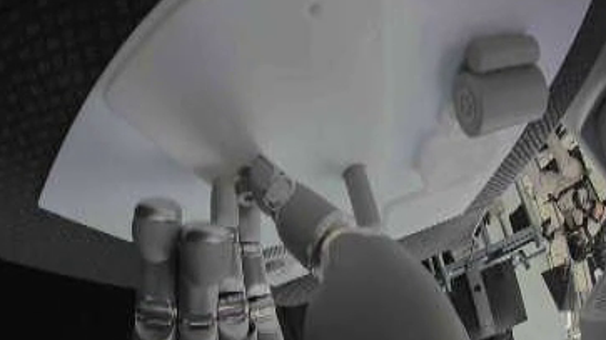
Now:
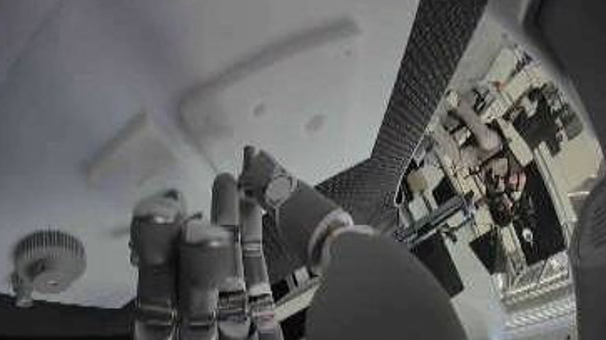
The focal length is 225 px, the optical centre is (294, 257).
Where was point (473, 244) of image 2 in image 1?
[545, 275]
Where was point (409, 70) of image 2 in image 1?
[495, 175]
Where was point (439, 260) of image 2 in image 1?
[509, 287]
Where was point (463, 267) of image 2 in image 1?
[530, 297]
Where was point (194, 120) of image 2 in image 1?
[391, 209]
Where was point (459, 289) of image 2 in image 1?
[522, 319]
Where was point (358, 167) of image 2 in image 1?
[453, 218]
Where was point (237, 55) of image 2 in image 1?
[419, 188]
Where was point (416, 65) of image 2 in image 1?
[499, 172]
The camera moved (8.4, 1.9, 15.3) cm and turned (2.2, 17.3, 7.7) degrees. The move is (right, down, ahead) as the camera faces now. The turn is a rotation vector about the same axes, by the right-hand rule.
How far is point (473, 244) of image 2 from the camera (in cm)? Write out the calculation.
Same point in image 1: (545, 275)
Lens distortion: too large to triangulate
Estimated depth ≈ 271.9 cm
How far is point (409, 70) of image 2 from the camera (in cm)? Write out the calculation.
Same point in image 1: (495, 175)
Lens distortion: too large to triangulate
Estimated depth ≈ 15.9 cm
